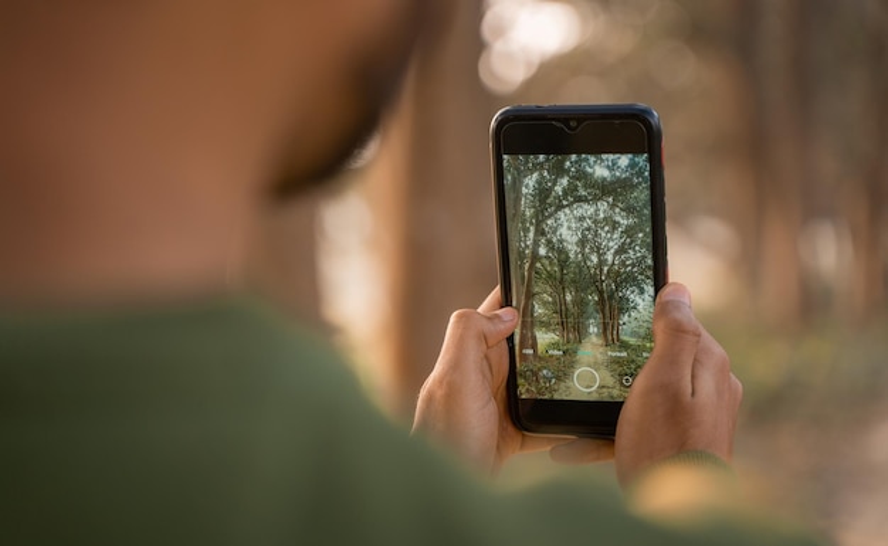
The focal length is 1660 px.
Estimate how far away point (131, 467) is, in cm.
43.3
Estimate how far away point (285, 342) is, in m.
0.441
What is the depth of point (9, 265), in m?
0.439
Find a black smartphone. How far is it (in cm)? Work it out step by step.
Location: (579, 258)
Opposite edges: (573, 434), (582, 105)
Apparent size = sqrt((582 - 573)**2 + (434 - 105)**2) = 329 px
Actual size ~ 15.6 cm
Depth = focal length * actual size / apparent size = 1660 * 15.6 / 329 = 78.7 cm
